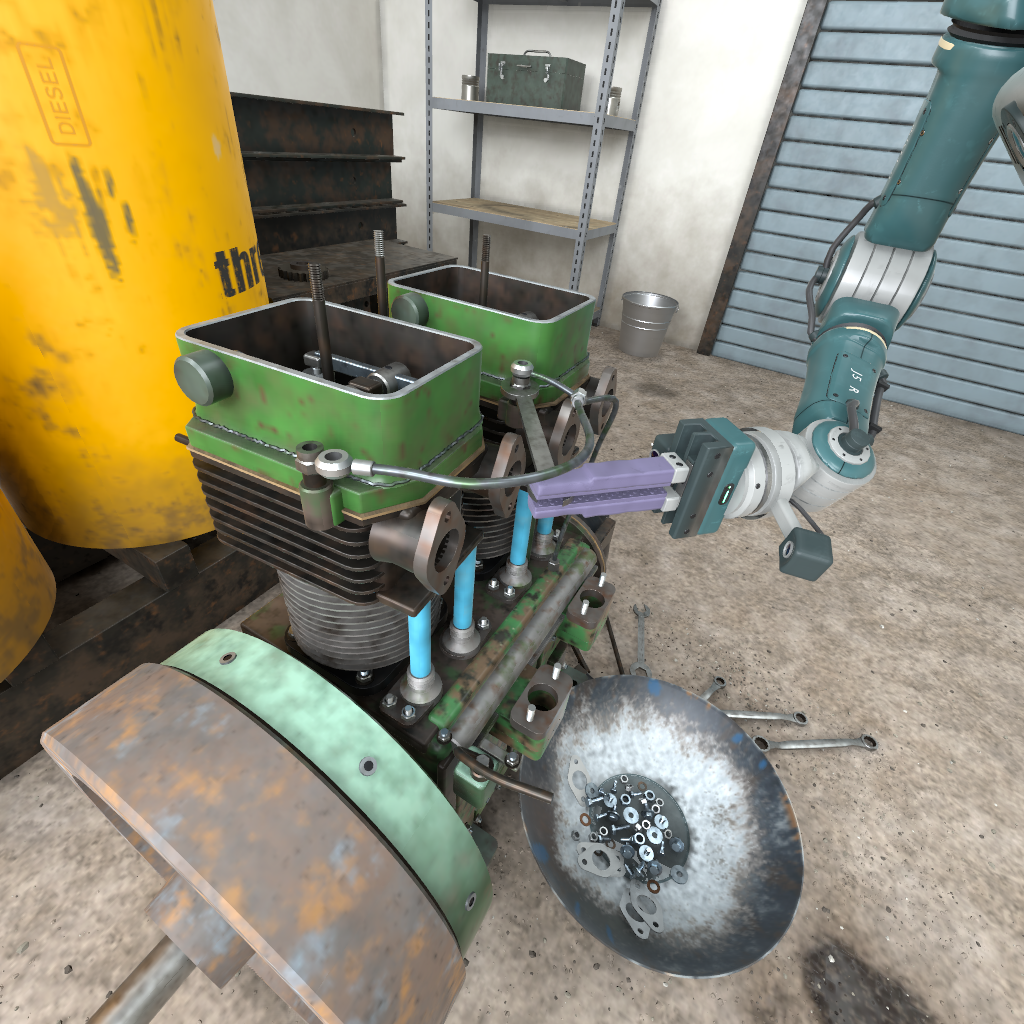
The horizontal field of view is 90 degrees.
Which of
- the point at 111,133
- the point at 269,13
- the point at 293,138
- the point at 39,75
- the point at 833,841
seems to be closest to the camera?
the point at 39,75

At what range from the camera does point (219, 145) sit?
73.0cm

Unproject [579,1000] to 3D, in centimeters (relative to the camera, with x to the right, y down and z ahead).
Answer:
(8.5, 61.8, 64.3)

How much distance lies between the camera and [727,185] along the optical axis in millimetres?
2342

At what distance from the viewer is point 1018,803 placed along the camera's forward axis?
0.901 meters

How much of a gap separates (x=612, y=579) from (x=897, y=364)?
81.17 inches

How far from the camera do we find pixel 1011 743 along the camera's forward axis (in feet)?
3.271

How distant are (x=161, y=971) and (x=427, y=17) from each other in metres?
3.109

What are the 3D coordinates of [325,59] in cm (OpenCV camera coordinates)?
(-94.1, -228.2, 256.6)

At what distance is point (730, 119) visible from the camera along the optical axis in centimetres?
222.4

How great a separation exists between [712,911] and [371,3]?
390.5cm

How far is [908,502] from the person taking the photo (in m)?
1.691

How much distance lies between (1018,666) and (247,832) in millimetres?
1567

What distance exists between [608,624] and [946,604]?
3.004 ft

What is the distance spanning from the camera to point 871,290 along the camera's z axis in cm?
45.6

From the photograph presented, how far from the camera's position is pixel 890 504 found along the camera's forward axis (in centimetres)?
167.0

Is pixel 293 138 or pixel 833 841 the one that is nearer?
pixel 833 841

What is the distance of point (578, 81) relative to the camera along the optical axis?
2.275m

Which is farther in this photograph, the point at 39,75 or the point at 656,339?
the point at 656,339

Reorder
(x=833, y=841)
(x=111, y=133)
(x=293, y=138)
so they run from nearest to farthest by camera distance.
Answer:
1. (x=111, y=133)
2. (x=833, y=841)
3. (x=293, y=138)

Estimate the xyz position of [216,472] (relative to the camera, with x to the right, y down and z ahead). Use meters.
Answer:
(-0.227, -0.030, 0.391)

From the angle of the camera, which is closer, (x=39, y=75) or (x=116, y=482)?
(x=39, y=75)

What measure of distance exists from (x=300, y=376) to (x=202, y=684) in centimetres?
28.5
